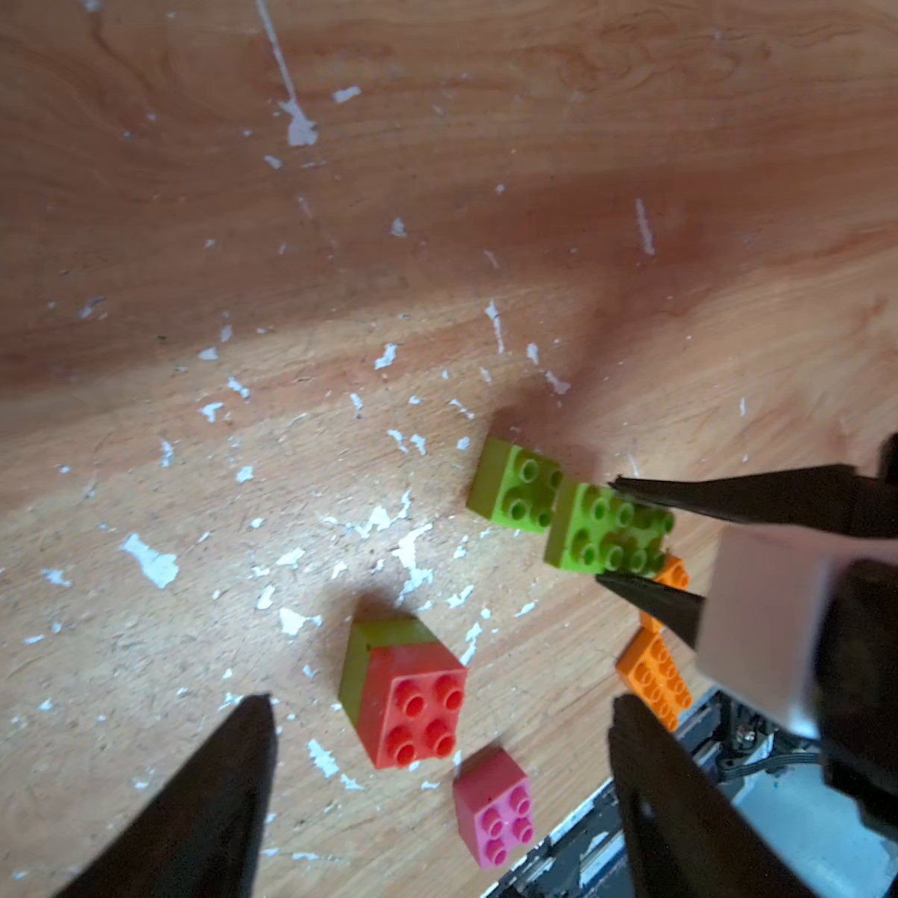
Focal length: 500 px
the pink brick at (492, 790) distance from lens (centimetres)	23.8
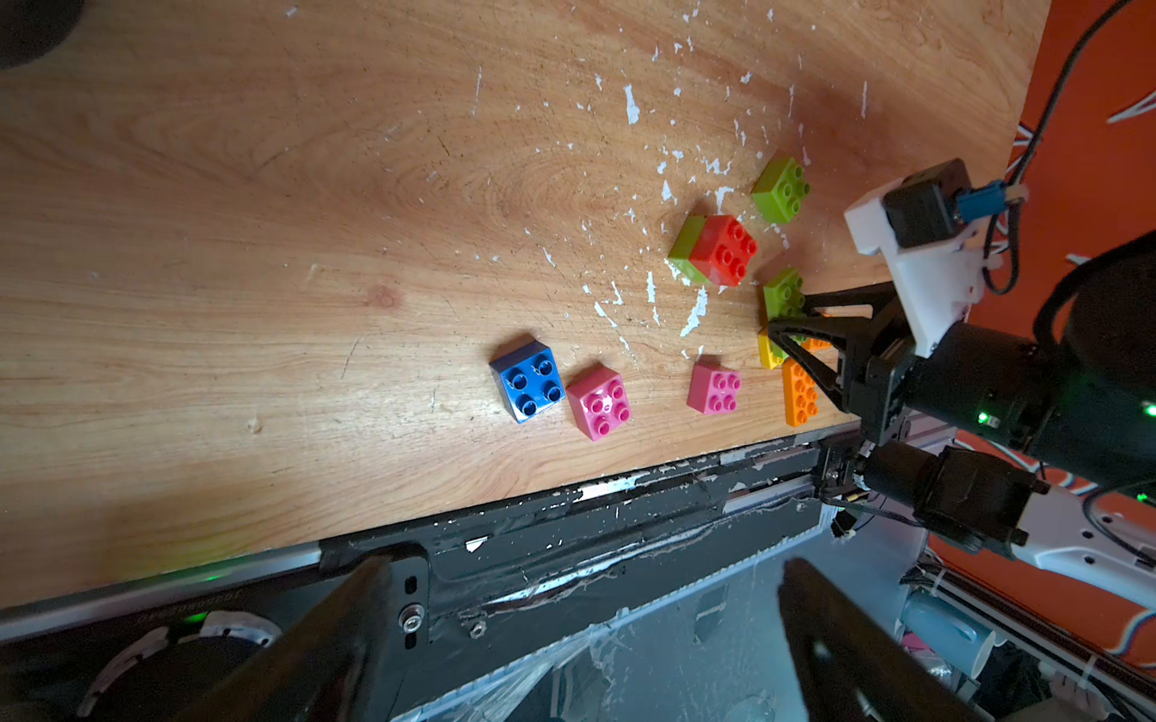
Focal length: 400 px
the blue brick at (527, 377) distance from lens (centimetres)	21.9
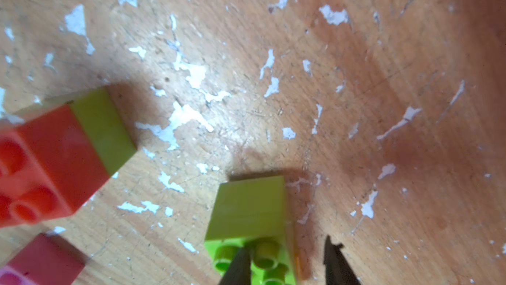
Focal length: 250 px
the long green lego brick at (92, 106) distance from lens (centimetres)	9.7
